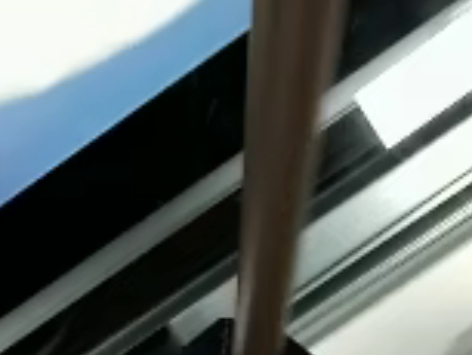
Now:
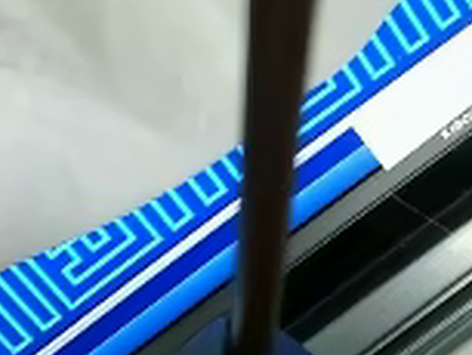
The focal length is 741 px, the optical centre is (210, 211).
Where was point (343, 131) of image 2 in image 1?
hidden
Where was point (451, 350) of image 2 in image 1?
[412, 277]
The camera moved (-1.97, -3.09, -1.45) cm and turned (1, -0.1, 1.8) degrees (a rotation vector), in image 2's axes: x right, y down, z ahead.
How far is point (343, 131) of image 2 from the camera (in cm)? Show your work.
Match in image 1: hidden, so can't triangulate
Depth ≈ 30.1 cm
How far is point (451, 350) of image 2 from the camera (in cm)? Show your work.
Match in image 1: (412, 277)
Lens distortion: small
With the camera's turn undone = (412, 277) rotated by (-1, 0.1, -1.8) degrees = (416, 284)
Disparity in y = 284 − 350 = -66 px
Pixels from centre = 284 − 211 = 73 px
Depth = (focal length × move down − pixels from centre × move ahead) ÷ disparity = (741 × (-3.09) − 73 × (-1.45)) ÷ (-66) = (-2289.69 − (-105.85)) ÷ (-66) = -2183.84 ÷ (-66) = 33.1 cm
